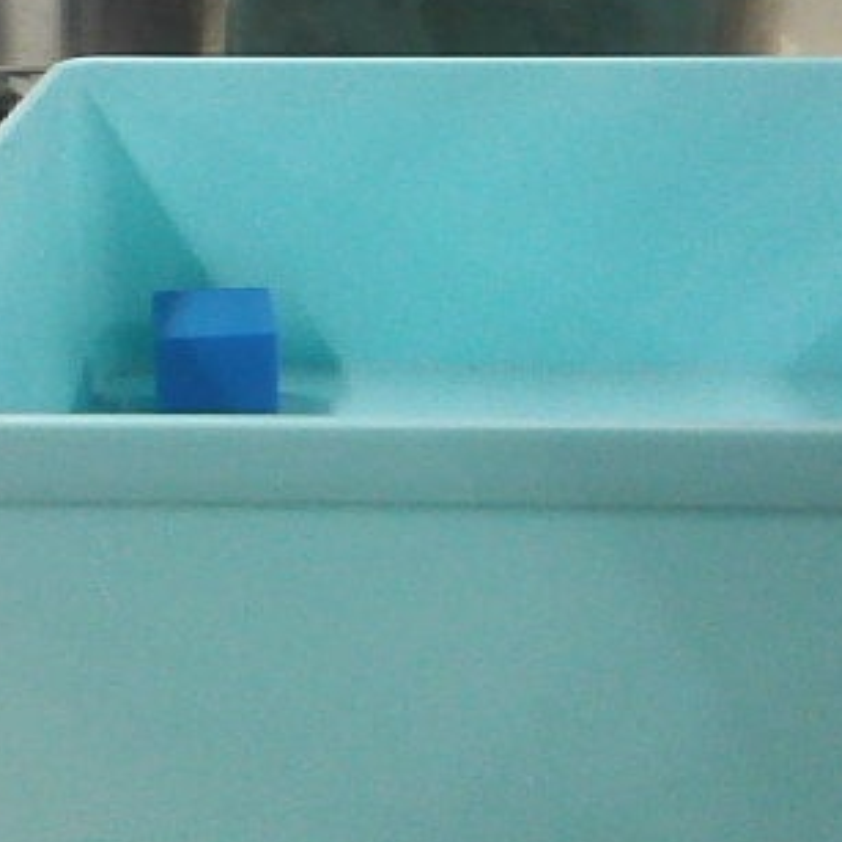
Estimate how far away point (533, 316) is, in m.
0.428
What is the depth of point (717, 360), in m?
0.430
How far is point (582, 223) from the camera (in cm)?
41.6
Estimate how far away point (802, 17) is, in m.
0.620
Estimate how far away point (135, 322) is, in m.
0.434
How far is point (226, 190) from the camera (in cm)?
42.0
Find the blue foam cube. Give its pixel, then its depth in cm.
(218, 349), 37.8 cm
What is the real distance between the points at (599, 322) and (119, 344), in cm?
15.3
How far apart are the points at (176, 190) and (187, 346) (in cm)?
6.6
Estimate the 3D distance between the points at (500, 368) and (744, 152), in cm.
9.9
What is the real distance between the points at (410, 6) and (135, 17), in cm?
12.8
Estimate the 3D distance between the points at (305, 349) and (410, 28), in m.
0.247
